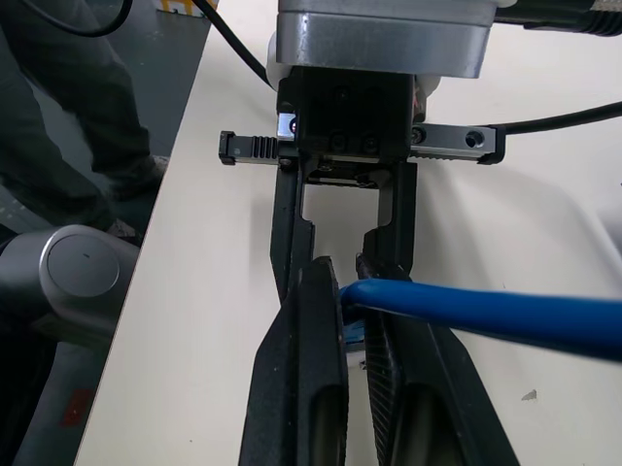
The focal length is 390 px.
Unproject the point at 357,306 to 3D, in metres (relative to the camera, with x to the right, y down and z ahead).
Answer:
(0.010, 0.015, 0.078)

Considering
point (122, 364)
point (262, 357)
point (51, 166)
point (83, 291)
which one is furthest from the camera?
point (51, 166)

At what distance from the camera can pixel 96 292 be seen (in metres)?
0.32

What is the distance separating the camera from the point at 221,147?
152mm

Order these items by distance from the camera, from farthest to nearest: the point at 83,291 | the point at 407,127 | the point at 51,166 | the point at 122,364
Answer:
the point at 51,166
the point at 83,291
the point at 122,364
the point at 407,127

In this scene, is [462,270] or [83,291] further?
[83,291]

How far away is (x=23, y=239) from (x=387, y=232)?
0.32 meters

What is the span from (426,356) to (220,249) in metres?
0.14

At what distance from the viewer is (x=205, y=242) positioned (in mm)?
191

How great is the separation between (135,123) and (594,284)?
889 mm

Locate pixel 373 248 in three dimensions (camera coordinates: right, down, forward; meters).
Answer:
(0.024, 0.005, 0.136)

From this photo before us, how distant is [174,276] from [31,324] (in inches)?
8.08

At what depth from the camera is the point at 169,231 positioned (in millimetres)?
194

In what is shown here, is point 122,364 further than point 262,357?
Yes

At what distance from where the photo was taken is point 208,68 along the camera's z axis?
274 mm

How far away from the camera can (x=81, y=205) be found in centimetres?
87.2

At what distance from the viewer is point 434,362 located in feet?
0.20

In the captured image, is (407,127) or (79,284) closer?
(407,127)

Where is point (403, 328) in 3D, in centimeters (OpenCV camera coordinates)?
(1.7, 1.7, 6.7)

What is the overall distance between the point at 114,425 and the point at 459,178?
20.4 cm

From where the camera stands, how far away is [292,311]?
0.241 feet

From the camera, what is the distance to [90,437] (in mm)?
142

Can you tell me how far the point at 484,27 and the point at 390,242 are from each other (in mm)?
71
